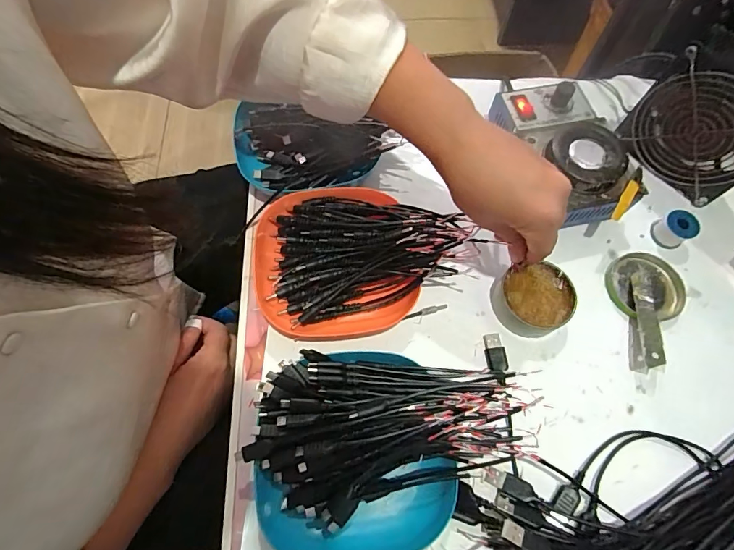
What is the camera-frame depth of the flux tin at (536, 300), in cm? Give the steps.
Edge pixels: (490, 299), (576, 299)
Actual size across the line of sight ≈ 7.6 cm
Size in pixels = 576 − 490 = 86 px
Focal length ≈ 410 px
Depth = focal length × actual size / size in pixels = 410 × 7.6 / 86 = 36.2 cm
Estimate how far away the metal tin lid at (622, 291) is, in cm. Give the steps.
Edge pixels: (605, 286), (684, 286)
Actual size across the line of sight ≈ 7.5 cm
Size in pixels = 684 − 605 = 79 px
Depth = focal length × actual size / size in pixels = 410 × 7.5 / 79 = 38.9 cm
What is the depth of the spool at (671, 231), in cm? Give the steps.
Edge pixels: (653, 241), (696, 217)
Actual size across the line of sight ≈ 4.7 cm
Size in pixels = √((696 − 653)² + (241 − 217)²) = 49 px
Depth = focal length × actual size / size in pixels = 410 × 4.7 / 49 = 39.3 cm
